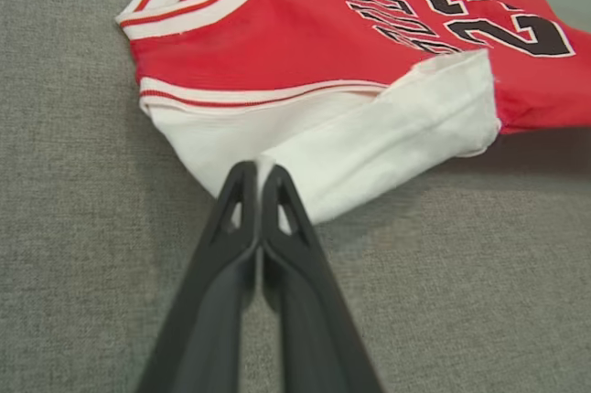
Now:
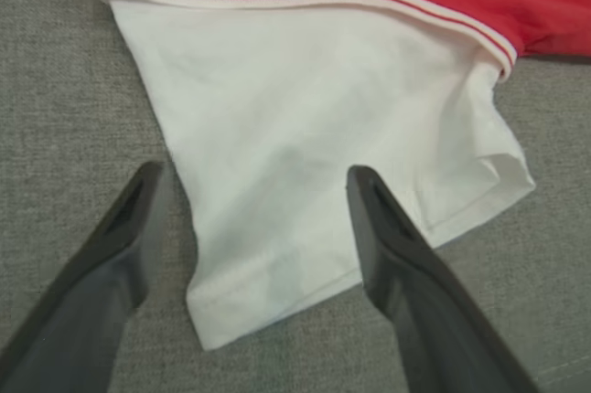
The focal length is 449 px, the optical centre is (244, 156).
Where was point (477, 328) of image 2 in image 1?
on the gripper
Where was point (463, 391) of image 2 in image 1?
on the gripper
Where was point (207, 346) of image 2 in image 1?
out of view
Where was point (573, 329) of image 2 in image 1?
out of view
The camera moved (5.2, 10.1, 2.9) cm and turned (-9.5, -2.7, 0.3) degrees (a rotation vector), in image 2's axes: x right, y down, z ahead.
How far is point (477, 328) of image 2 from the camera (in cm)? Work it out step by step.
Match in image 1: it moves with the camera, so can't triangulate
Depth by eye ≈ 6.7 cm
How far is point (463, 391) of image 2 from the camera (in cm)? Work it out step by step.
Match in image 1: it moves with the camera, so can't triangulate
Depth by eye ≈ 6.1 cm
